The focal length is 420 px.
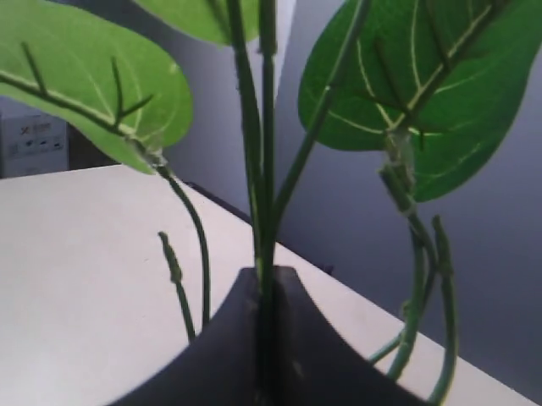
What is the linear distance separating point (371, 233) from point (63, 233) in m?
0.562

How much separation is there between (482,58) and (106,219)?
655 mm

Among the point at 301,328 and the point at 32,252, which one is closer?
the point at 301,328

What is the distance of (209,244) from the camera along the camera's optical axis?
2.210ft

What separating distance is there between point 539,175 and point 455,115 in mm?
634

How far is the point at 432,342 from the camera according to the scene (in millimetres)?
533

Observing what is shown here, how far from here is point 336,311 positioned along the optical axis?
563 millimetres

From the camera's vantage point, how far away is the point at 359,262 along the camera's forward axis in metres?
0.885

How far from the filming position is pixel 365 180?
2.759 ft

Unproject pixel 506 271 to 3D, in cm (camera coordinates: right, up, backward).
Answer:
(39.2, -14.3, -70.0)

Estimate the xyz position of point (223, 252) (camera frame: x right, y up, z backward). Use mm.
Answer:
(-72, -105, -657)

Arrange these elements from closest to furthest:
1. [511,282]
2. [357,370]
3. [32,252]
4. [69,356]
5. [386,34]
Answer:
[357,370] < [386,34] < [69,356] < [32,252] < [511,282]

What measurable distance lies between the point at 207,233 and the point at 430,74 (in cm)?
61.5

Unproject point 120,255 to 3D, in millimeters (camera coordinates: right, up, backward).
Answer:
(-212, -99, -596)

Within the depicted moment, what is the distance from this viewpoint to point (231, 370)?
2.68 inches

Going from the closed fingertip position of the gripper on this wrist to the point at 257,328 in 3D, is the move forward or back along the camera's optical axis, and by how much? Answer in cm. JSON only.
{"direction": "back", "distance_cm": 3.4}

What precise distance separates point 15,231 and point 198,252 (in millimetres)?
259

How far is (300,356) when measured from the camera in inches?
2.88

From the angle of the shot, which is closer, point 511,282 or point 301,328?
point 301,328

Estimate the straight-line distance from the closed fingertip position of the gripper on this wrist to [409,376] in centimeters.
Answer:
42.5

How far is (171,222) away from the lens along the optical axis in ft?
2.324

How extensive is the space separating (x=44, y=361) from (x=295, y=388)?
0.436m

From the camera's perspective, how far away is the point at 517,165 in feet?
2.164

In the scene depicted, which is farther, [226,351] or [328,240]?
[328,240]

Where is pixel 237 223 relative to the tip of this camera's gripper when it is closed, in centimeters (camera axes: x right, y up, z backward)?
(-5.8, -3.7, -63.4)

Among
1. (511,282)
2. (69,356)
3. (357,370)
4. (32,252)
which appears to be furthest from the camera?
(511,282)

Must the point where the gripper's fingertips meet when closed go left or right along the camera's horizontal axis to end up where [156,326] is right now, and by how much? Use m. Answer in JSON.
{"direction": "left", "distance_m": 0.130}
